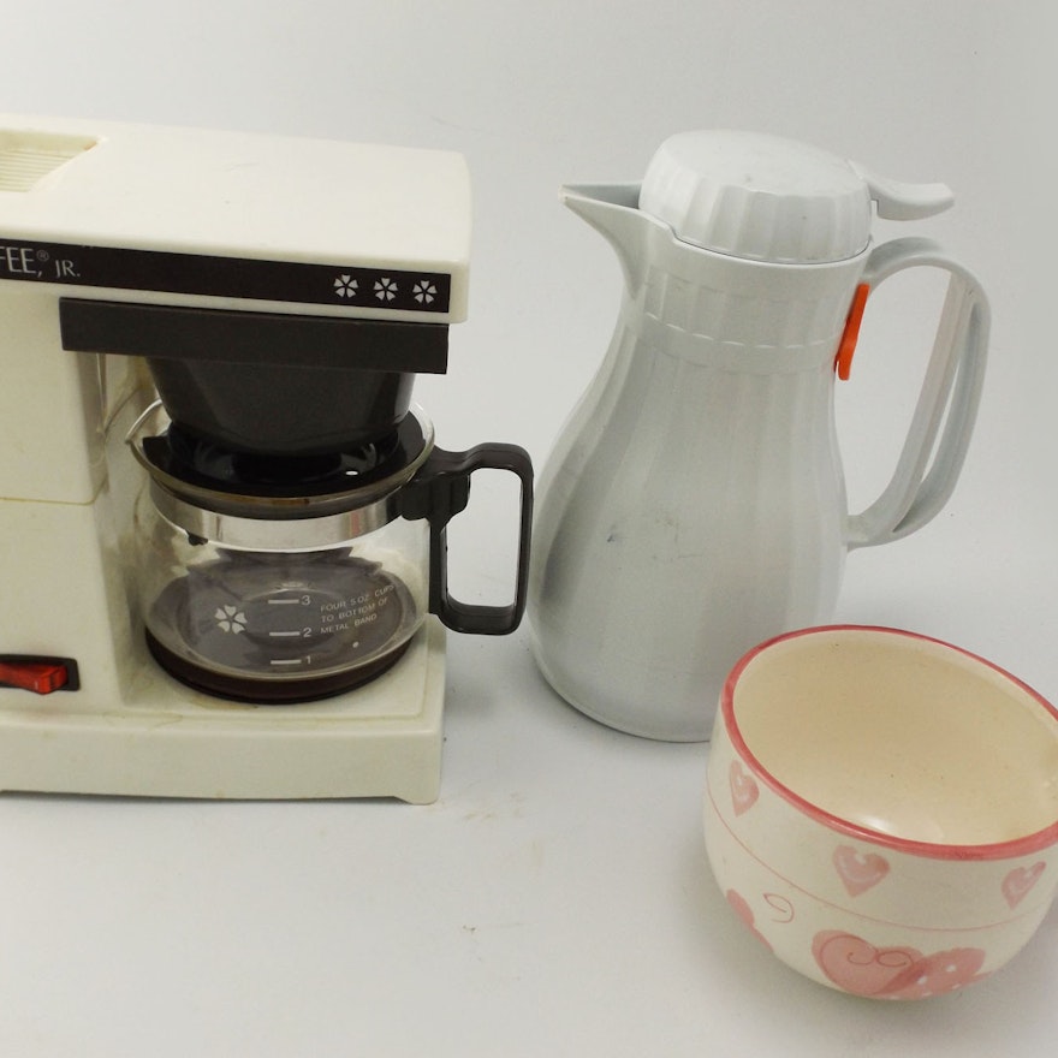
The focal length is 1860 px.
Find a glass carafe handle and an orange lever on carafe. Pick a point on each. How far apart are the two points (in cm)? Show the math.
Glass carafe handle: at (449, 503), depth ≈ 75.8 cm
Orange lever on carafe: at (851, 332), depth ≈ 74.3 cm
Gap in the image plane ≈ 17.5 cm
Depth gap = 75.8 − 74.3 = 1.5 cm
Distance = √(gap in the image plane² + depth gap²) = √(17.5² + 1.5²) = 17.6 cm
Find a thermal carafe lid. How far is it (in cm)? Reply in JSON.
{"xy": [774, 197], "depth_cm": 69.6}
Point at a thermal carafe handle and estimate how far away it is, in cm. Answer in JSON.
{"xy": [933, 399], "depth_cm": 80.0}
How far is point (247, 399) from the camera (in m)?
0.694
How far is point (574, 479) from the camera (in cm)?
78.9
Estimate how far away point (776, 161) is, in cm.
72.1
